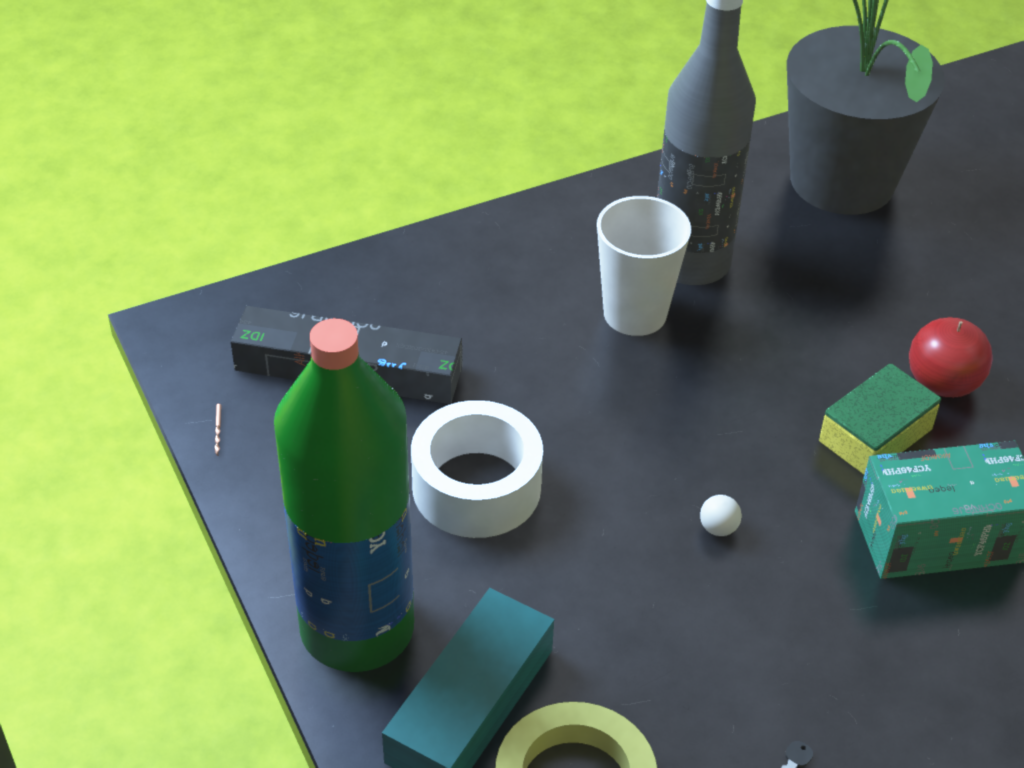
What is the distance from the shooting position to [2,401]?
2.706 meters

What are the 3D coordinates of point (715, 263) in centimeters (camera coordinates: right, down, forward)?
(18.7, -11.1, 154.7)

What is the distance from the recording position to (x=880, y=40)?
1609 mm

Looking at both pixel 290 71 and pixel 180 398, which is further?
pixel 290 71

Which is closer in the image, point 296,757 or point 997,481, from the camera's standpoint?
point 997,481

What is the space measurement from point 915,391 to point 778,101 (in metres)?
1.967

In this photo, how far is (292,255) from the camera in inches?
116.51

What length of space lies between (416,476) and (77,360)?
1.569 m

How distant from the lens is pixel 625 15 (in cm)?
348.8

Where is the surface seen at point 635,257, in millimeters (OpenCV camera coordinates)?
(105, -107, 1430)

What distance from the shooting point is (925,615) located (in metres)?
1.307

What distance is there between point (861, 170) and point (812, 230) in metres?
0.075

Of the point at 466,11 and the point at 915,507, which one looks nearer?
the point at 915,507

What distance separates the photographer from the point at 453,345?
4.753 feet

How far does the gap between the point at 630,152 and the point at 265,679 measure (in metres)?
1.313

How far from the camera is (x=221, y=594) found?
2451mm

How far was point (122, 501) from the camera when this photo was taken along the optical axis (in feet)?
8.424

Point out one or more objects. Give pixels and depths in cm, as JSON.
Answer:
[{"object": "box", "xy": [380, 346], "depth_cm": 144.6}, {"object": "ball", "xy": [720, 515], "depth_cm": 133.4}]
